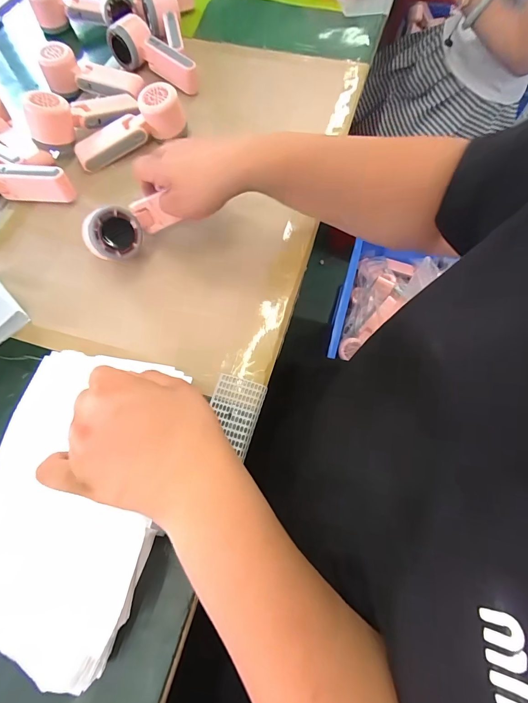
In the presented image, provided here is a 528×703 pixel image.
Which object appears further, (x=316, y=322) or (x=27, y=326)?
(x=316, y=322)

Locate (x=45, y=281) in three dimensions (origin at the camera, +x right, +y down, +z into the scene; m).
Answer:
(-0.277, -0.087, 0.421)

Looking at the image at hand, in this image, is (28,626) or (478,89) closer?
(28,626)

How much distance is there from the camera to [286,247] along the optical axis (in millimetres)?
439

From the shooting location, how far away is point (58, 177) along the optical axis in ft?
1.419

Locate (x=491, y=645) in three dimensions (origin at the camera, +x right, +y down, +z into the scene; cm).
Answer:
(10.7, 13.9, 16.1)

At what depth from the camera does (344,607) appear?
24.9 centimetres

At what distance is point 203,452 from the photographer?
0.218m

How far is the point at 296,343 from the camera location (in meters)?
1.202

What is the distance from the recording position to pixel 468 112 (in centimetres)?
83.8

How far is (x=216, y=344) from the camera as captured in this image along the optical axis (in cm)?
41.3

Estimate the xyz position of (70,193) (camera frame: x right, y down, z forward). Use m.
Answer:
(-0.262, -0.211, 0.454)

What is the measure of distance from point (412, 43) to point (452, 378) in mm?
1059

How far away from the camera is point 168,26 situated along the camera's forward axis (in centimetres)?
57.6

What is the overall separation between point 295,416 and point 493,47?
886mm

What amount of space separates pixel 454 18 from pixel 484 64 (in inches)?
4.42

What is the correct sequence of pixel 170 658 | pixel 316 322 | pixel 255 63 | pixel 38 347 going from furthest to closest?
pixel 316 322 → pixel 255 63 → pixel 38 347 → pixel 170 658

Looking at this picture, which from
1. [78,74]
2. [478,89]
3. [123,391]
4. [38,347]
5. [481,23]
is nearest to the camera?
[123,391]

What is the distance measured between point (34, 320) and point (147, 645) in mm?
353

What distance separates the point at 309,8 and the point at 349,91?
10.51 inches

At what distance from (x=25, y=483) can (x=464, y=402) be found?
0.348m

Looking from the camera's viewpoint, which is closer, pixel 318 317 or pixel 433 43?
pixel 433 43

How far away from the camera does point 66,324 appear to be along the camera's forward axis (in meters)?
0.394
